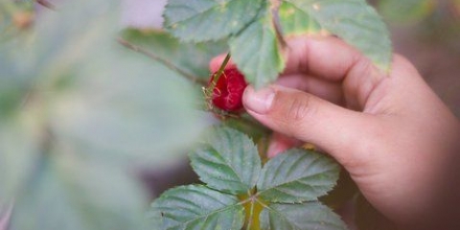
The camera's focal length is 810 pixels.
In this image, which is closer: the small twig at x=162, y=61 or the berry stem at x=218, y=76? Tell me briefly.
The small twig, by the look of it.
